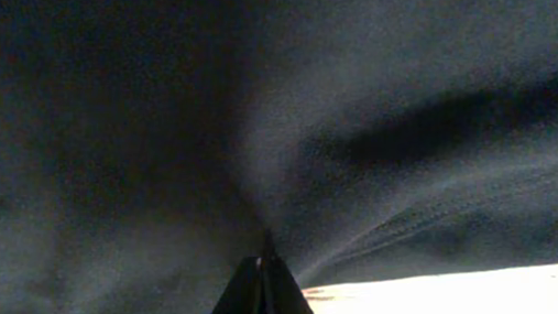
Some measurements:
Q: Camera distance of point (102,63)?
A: 9.3 cm.
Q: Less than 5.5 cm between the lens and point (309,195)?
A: No.
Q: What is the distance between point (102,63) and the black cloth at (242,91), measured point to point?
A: 3.9 cm.
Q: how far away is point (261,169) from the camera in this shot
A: 10.6 cm.
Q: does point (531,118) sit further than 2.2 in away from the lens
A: Yes.
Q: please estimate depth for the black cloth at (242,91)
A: 9.6 cm.
